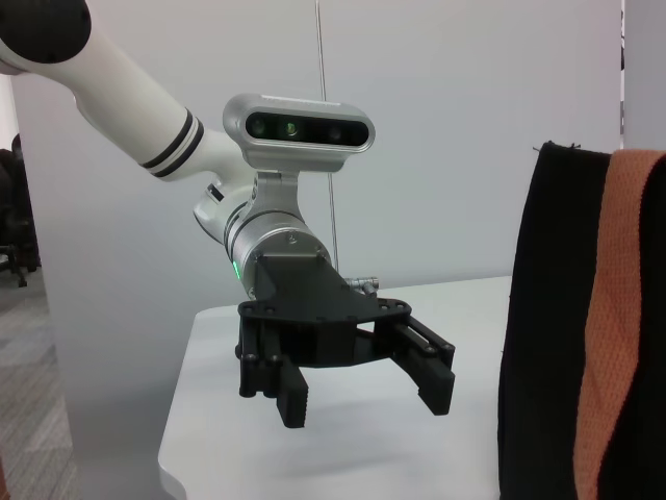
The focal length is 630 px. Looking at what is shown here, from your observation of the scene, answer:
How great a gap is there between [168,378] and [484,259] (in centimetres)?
47.0

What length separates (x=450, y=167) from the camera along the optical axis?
87.1cm

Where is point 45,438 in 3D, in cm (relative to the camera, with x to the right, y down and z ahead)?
(-83.8, 53.0, 180.9)

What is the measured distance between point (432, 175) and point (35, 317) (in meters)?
2.688

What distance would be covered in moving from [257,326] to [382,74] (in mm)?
588

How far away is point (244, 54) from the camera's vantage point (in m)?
0.809

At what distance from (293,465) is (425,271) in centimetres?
51.1

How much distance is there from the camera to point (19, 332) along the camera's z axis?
2806mm

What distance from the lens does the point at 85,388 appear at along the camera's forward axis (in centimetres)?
84.8

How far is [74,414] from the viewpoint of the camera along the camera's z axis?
2.793ft

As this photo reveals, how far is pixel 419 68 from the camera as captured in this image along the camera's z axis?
84.4cm

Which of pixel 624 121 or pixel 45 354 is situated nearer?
pixel 624 121

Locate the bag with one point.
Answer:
(571, 323)

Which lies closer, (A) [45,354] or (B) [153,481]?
(B) [153,481]

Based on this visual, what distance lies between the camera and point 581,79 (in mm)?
876

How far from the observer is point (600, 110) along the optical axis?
2.907ft

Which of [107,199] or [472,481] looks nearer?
[472,481]

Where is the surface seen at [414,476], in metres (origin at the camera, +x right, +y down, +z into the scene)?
(0.046, 0.139, 0.392)
